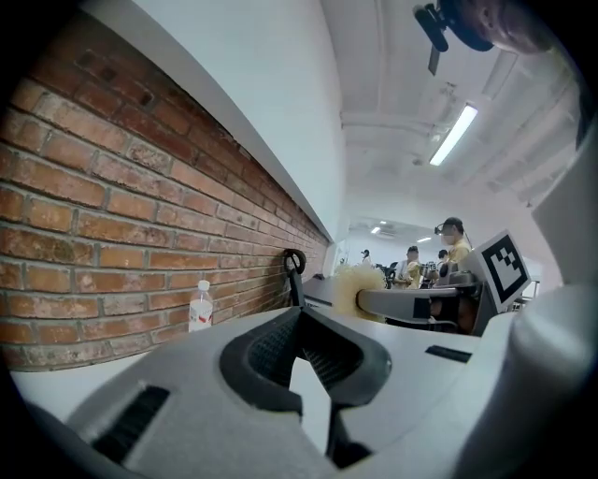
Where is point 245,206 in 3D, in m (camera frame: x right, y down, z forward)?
(-0.218, -0.133, 0.547)

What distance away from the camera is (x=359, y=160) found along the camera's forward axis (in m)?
2.492

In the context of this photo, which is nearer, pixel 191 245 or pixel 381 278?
pixel 381 278

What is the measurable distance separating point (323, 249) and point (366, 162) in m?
1.968

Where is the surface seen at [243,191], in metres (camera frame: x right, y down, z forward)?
(-0.217, -0.187, 0.519)

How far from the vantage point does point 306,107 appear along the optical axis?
55.6 centimetres

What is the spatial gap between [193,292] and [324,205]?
116.7cm

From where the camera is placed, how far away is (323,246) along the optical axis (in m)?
2.420

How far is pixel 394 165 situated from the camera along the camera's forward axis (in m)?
2.288

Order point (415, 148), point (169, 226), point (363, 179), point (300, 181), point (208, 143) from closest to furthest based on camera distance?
point (169, 226)
point (208, 143)
point (300, 181)
point (415, 148)
point (363, 179)

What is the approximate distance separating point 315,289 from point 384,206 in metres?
2.368

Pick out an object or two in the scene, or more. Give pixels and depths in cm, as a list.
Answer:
- sponge [352, 284]: 15.4 cm

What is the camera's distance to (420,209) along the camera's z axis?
2389mm

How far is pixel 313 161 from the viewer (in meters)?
0.785

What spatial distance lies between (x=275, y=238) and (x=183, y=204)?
1.791ft

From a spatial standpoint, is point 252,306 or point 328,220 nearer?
point 252,306

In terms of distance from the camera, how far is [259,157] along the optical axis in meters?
0.466

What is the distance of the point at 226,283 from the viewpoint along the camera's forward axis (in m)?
0.513
